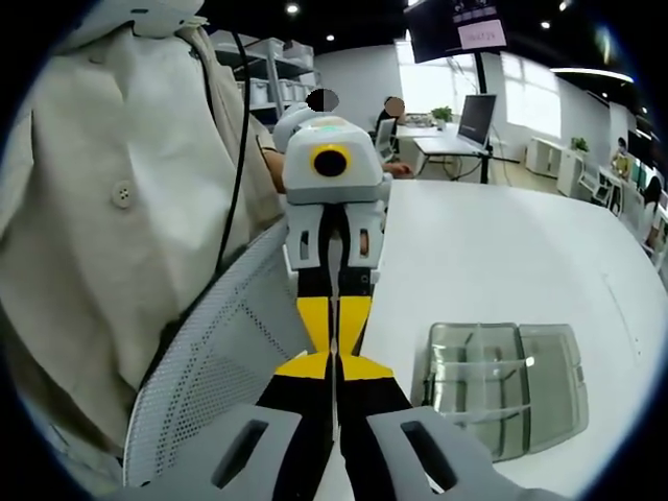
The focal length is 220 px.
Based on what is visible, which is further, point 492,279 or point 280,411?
point 492,279

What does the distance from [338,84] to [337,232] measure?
16.559ft

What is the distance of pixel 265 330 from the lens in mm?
213

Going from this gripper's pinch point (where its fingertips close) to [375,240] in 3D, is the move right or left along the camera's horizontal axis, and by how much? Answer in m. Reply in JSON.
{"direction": "right", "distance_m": 0.026}

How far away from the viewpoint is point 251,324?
20.1cm

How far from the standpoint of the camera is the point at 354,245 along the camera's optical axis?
160 millimetres

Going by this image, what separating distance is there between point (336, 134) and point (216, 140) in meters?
0.12

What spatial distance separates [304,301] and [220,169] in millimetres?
142

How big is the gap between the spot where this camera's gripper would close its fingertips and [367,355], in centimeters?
15.1

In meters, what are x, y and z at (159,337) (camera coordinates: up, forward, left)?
(-0.062, 0.119, 0.133)

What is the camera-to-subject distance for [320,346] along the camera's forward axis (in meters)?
0.13

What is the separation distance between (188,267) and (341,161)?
140 mm

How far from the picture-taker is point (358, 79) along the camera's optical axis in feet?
11.56

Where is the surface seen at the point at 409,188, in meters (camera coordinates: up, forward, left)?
(0.216, 0.664, -0.243)

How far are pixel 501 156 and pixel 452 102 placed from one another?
4.818 ft

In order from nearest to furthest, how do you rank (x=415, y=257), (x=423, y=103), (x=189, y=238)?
(x=189, y=238), (x=415, y=257), (x=423, y=103)

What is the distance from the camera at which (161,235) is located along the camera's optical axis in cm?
11.9

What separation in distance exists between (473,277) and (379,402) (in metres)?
0.34

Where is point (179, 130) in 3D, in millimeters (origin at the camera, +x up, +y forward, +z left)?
(101, 124, 126)

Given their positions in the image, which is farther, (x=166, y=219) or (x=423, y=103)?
(x=423, y=103)

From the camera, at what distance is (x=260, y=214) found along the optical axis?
24.0 cm

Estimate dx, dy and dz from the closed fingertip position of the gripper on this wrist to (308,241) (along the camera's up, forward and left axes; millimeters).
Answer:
(72, 41, 24)

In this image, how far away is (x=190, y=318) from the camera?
14.8cm

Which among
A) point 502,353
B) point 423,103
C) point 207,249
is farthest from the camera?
point 423,103

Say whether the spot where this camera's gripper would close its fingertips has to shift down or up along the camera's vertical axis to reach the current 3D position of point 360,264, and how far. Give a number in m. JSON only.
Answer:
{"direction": "up", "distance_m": 0.055}

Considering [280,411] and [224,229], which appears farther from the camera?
[224,229]

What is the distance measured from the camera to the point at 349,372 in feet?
0.29
